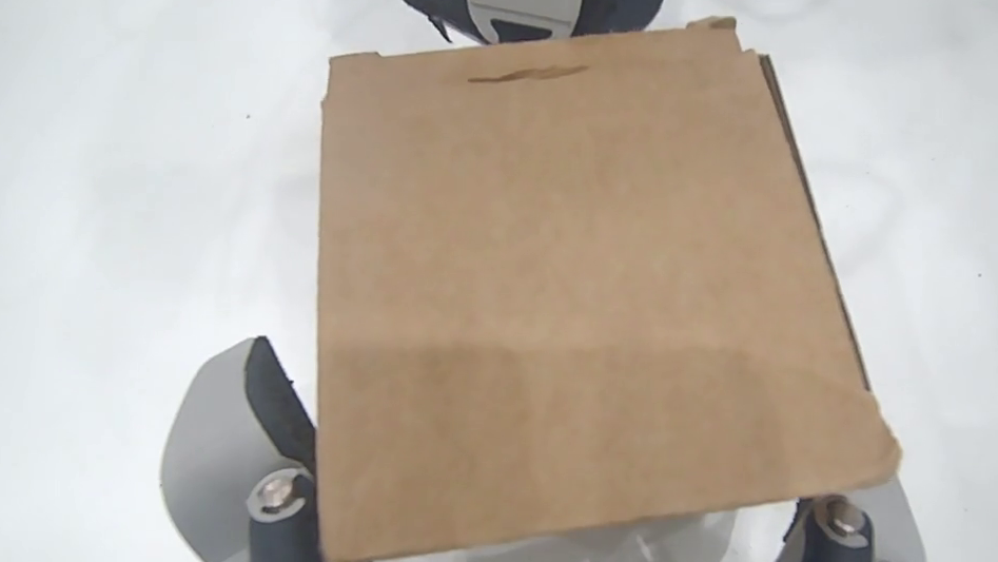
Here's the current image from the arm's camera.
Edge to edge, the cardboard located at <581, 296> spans 8.0cm.
